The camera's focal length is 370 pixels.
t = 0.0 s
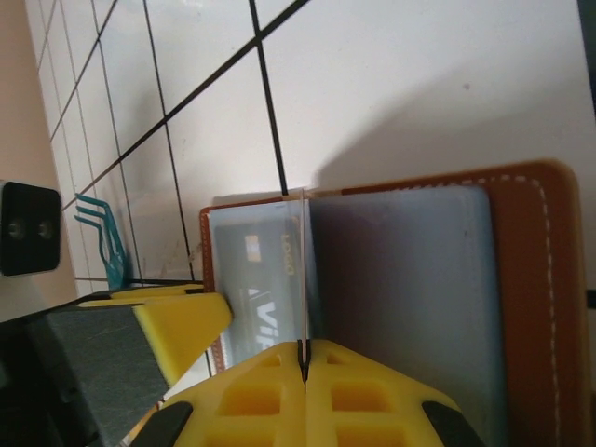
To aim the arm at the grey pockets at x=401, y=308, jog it 2.6 centimetres right and 0.9 centimetres up.
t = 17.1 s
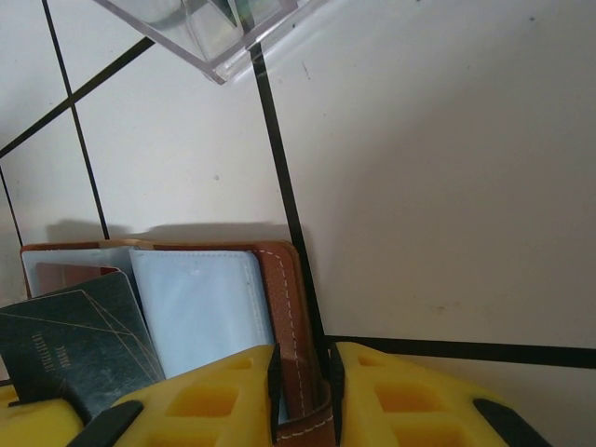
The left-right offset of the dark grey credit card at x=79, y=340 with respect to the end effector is 8.3 centimetres left.
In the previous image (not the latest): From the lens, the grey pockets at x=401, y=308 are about 9.9 centimetres away.
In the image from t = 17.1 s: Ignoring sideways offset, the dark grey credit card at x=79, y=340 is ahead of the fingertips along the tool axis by 3.4 centimetres.
